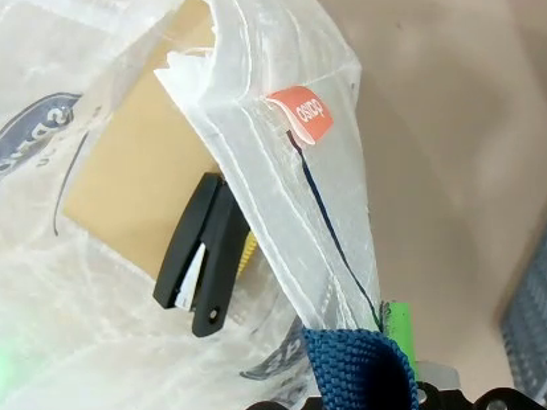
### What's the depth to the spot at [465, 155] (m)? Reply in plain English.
The distance between the lens and the spot at [465, 155] is 0.331m.

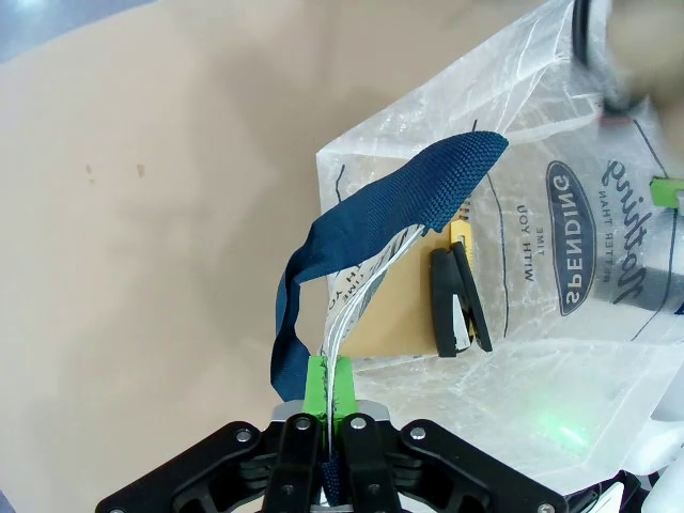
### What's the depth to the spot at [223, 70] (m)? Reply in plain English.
The distance between the lens and the spot at [223, 70] is 0.352m.

